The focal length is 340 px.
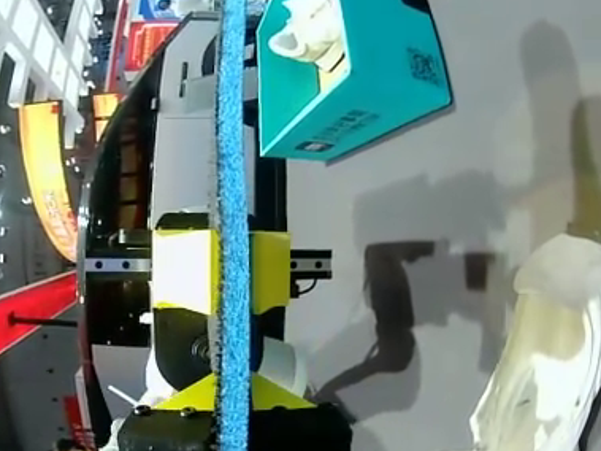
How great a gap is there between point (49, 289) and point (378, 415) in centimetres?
719.4

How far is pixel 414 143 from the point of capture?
42.5 cm

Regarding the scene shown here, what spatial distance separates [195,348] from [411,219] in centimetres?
34.0

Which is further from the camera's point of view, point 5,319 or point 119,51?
point 119,51

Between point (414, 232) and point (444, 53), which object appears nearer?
point (444, 53)

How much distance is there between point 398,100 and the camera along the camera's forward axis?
359 millimetres

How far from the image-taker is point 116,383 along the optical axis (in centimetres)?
222.2

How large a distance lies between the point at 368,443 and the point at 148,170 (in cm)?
244.9

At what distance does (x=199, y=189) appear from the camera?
2.480 metres

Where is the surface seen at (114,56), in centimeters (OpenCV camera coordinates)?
(-371.0, -373.0, 571.3)

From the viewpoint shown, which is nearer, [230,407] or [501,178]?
[230,407]

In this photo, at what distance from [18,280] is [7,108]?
3.640m

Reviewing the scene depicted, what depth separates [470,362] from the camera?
12.32 inches

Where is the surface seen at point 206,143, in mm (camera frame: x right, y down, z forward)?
(-714, -652, 2517)

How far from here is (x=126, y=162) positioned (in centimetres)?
231.4

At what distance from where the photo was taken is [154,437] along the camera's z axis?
64 millimetres

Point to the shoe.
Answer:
[536, 396]

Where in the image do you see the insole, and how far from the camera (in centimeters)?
(230, 173), 7.5 centimeters

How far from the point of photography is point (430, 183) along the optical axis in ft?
1.310
